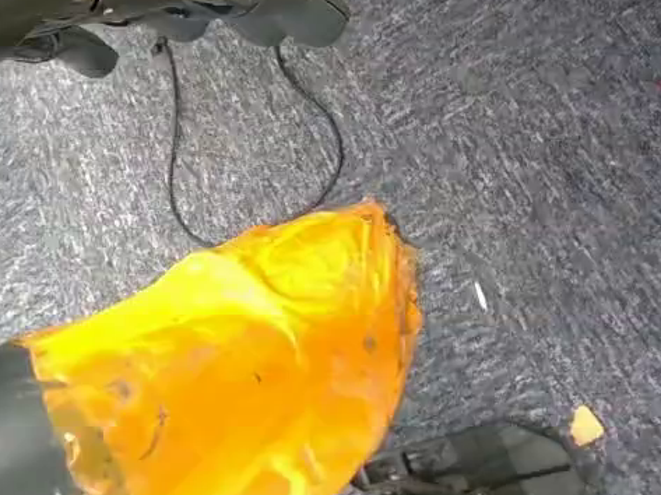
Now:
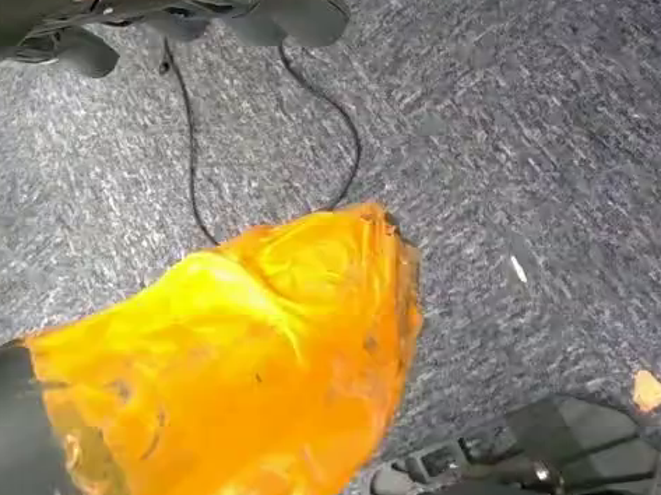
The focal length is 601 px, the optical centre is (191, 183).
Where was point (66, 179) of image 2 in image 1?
[44, 148]
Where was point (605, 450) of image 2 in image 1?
[538, 477]
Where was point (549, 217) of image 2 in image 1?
[517, 249]
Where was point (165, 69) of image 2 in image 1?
[158, 50]
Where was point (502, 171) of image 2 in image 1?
[478, 198]
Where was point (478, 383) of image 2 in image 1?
[427, 400]
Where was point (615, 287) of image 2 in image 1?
[569, 324]
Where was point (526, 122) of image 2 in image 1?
[507, 154]
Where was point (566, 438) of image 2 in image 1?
[503, 461]
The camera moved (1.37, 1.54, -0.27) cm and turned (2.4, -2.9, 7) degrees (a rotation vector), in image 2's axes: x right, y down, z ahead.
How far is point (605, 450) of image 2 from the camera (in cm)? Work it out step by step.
Match in image 1: (538, 477)
Lens distortion: too large to triangulate
Depth ≈ 50.1 cm
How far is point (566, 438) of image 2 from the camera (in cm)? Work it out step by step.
Match in image 1: (503, 461)
Lens distortion: small
Without the rotation = (503, 461) rotated by (-2.4, 2.9, -7) degrees = (584, 457)
Disparity in y = 457 - 438 = 19 px
Pixels from centre = 457 - 183 = 274 px
Depth = (focal length * move down - pixels from centre * move ahead) / disparity = (601 * 1.54 - 274 * (-0.27)) / 19 = (925.54 - (-73.98)) / 19 = 999.52 / 19 = 52.6 cm
